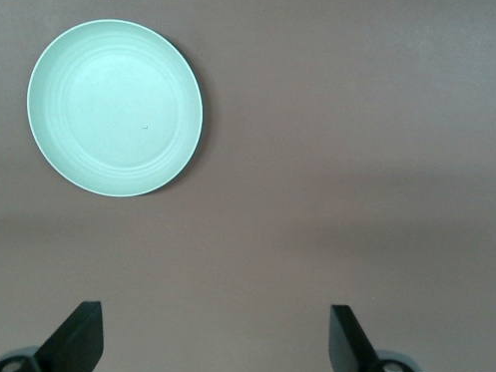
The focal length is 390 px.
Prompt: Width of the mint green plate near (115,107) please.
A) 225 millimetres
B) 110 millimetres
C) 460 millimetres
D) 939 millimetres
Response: A) 225 millimetres

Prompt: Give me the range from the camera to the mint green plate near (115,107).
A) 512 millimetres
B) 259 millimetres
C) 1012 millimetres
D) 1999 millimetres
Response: A) 512 millimetres

